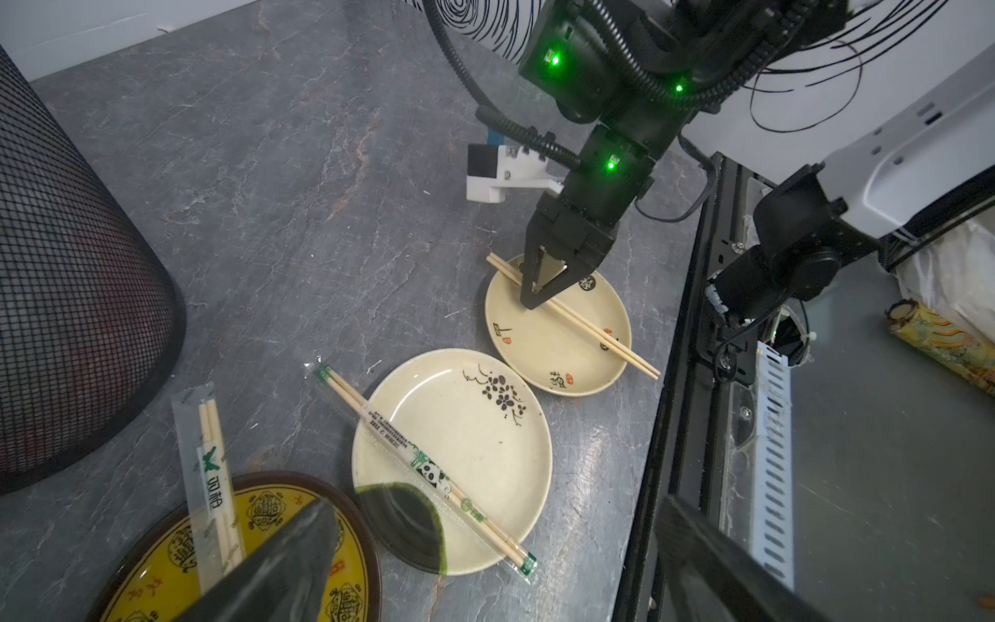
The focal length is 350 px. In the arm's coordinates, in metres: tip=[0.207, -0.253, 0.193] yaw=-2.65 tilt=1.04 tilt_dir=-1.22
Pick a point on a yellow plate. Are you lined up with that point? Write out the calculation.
Yellow plate: pixel (153, 588)
Going straight down, the gripper lands at: (435, 531)
Gap right in the picture: about -0.160 m
Gap up in the picture: about -0.028 m
Picture right, in the arm's axes = (cos(yaw), sin(yaw)) = (cos(-2.65), sin(-2.65)) = (-0.882, -0.472)
Picture up, in the arm's axes = (-sin(yaw), cos(yaw)) = (0.472, -0.882)
Move = gap right * picture right + gap up * picture up = -0.160 * (-0.882, -0.472) + (-0.028) * (0.472, -0.882) = (0.128, 0.100) m
Goal = tip + move = (0.207, -0.253) + (0.128, 0.100) = (0.335, -0.153) m
Distance to move = sqrt(0.128^2 + 0.100^2) = 0.162 m
Lined up (within 0.02 m)? 0.162 >= 0.02, so no
